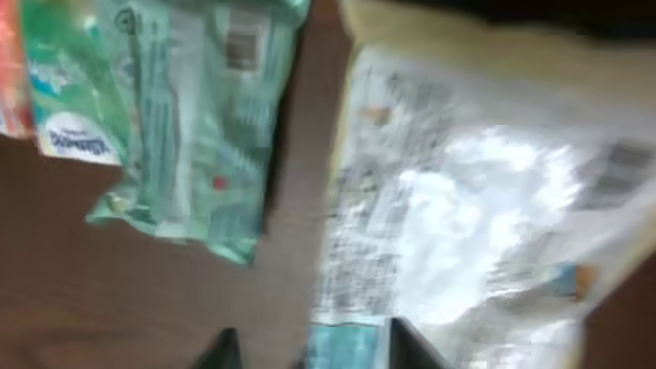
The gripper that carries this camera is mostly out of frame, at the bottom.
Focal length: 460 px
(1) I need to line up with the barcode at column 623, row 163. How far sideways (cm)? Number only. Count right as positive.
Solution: +10.1
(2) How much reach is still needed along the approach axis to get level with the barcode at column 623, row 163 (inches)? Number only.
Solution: 2.5
